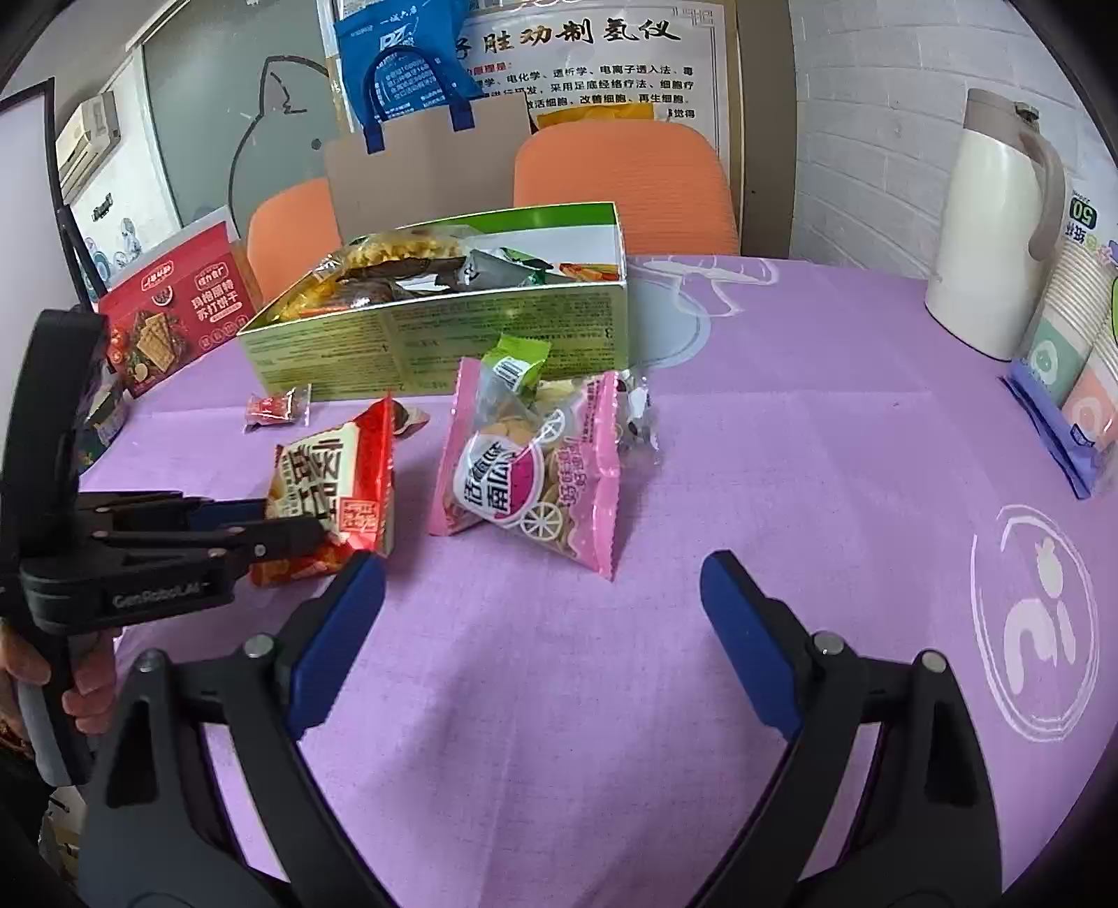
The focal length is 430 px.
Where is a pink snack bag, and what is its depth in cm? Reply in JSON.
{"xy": [514, 468], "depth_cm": 15.3}
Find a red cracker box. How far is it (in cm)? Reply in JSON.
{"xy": [192, 291], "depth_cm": 38.1}
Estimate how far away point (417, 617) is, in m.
0.161
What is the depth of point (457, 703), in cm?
13.3
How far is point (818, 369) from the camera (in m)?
0.243
